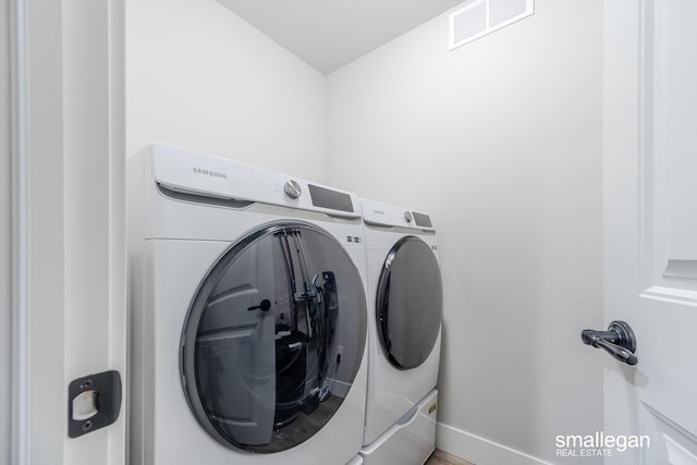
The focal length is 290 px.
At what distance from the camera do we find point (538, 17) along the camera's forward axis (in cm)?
135

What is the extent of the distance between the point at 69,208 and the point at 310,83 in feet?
6.86

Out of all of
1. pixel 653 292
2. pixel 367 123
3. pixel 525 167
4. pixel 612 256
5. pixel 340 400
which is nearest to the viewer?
pixel 653 292

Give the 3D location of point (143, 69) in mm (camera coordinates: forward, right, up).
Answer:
(1279, -902, 718)

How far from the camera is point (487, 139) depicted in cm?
150

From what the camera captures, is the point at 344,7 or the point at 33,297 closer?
the point at 33,297

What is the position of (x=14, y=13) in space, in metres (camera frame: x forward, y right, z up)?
(0.28, -0.32, 0.21)

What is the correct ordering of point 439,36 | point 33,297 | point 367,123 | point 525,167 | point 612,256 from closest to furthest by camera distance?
point 33,297 < point 612,256 < point 525,167 < point 439,36 < point 367,123

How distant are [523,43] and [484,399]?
5.73 ft

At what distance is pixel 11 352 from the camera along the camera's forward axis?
0.90 feet

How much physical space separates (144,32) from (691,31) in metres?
1.76

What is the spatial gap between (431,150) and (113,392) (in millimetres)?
1680

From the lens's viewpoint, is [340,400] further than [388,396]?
No

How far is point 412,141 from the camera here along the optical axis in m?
1.77

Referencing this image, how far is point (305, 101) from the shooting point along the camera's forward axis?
206 cm

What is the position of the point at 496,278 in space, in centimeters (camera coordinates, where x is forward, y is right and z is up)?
(145, 73, -23)

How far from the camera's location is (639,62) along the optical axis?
1.88 ft

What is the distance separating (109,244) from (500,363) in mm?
1607

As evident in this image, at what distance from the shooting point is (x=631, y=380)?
1.88ft

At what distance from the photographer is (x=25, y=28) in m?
0.28

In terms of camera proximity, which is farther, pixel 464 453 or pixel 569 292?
pixel 464 453

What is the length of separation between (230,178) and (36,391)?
50 cm

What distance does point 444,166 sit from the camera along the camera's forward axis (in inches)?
64.2
